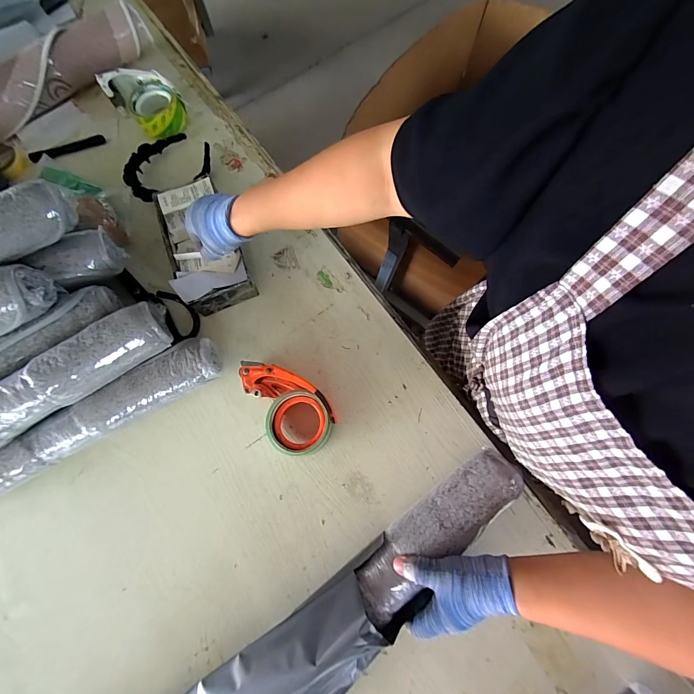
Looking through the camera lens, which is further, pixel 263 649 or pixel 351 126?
pixel 351 126

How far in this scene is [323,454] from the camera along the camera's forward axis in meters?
0.49

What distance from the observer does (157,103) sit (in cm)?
62.1

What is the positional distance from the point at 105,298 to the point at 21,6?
0.71 m

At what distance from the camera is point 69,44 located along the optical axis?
1.942 feet

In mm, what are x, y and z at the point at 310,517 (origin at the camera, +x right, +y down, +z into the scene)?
(-51, 238, 466)

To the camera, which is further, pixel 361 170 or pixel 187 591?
pixel 187 591

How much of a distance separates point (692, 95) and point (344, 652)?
49.4cm

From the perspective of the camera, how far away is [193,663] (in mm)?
418

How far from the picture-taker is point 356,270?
57.4cm

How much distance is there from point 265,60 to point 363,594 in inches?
89.80

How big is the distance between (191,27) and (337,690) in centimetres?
202.8

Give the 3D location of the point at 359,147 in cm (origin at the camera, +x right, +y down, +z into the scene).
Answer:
(1.3, -20.9, 34.9)

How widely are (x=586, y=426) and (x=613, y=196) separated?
145mm

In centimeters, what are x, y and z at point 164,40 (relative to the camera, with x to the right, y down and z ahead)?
(-37.4, -62.8, 68.4)

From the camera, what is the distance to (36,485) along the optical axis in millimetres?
476

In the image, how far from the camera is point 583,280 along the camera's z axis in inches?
7.87

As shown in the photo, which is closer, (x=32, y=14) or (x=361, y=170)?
(x=361, y=170)

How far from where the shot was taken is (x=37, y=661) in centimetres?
42.6

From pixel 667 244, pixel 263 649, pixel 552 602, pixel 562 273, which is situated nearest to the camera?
pixel 667 244

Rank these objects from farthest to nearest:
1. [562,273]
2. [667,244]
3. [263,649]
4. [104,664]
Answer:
[104,664], [263,649], [562,273], [667,244]

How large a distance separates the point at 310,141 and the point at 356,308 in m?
1.71

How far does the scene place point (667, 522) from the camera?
0.687ft
